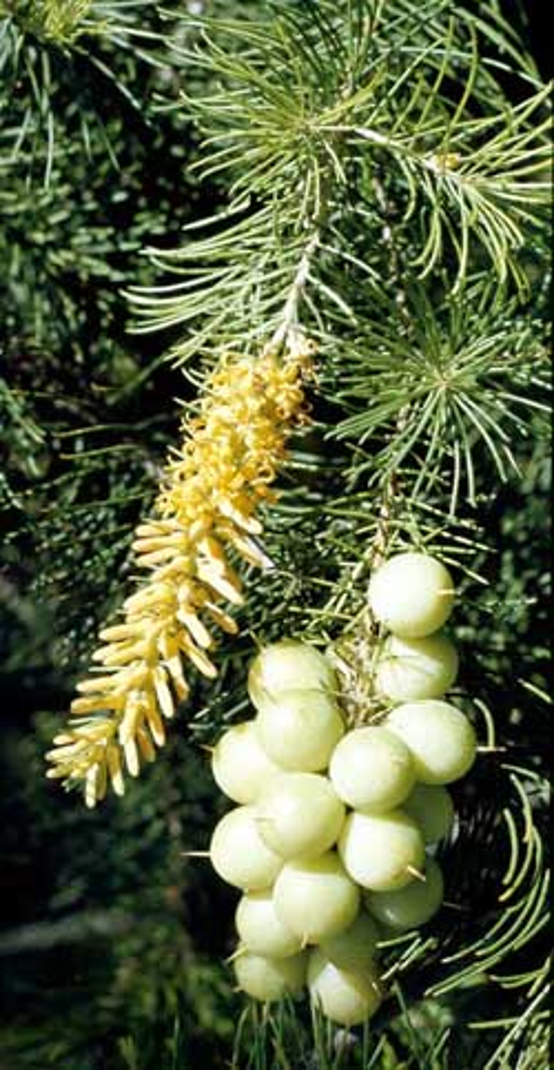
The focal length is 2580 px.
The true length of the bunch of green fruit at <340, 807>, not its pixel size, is 7 cm.
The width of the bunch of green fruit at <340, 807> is 3 cm.
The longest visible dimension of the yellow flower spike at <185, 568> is 7 cm.
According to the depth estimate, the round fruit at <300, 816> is 36 cm from the camera.
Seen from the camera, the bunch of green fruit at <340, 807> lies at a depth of 37 cm.
